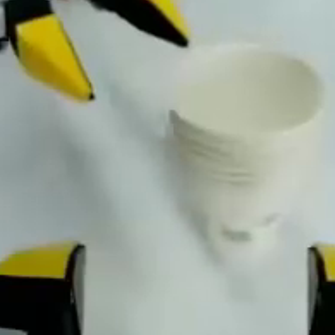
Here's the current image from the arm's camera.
Which object lies further away from the lens, the spot at <166, 255> or the spot at <32, 114>?
Comparing the spot at <32, 114> and the spot at <166, 255>, the more distant object is the spot at <32, 114>.
How far is the spot at <114, 62> from where the picture was taken, in millimetres?
The spot at <114, 62> lies at roughly 404 mm from the camera.
Could you check which is nearer to the camera, the spot at <177, 313> or the spot at <16, 122>?
Checking the spot at <177, 313> against the spot at <16, 122>, the one with less depth is the spot at <177, 313>.
Along the viewing direction, how far away is the spot at <155, 76>, in millimetres?
The camera depth at the spot at <155, 76> is 376 mm.
Tell me how far into the scene the spot at <21, 159> sits, measured from the camera. In millimetres, please.
The camera is separated from the spot at <21, 159> by 307 mm.
